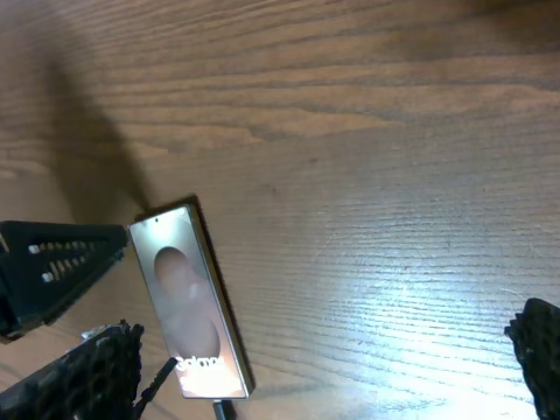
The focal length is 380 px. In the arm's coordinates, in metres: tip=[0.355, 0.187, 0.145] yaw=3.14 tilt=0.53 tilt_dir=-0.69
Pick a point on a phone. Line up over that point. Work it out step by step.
Phone: pixel (189, 305)
Spot straight below the gripper: (418, 243)
Gap right in the picture ≈ -0.181 m
Gap up in the picture ≈ -0.066 m
Picture right, in the arm's axes = (cos(yaw), sin(yaw)) = (cos(3.14), sin(3.14)) = (-1.000, 0.002)
Picture up, in the arm's axes = (-sin(yaw), cos(yaw)) = (-0.002, -1.000)
Move = gap right × picture right + gap up × picture up = -0.181 × (-1.000, 0.002) + (-0.066) × (-0.002, -1.000) = (0.181, 0.066) m
Target = tip + move = (0.355, 0.187) + (0.181, 0.066) = (0.536, 0.253) m
Length of the move = √(0.181² + 0.066²) = 0.193 m
Lined up already (within 0.02 m)? 0.193 ≥ 0.02, so no
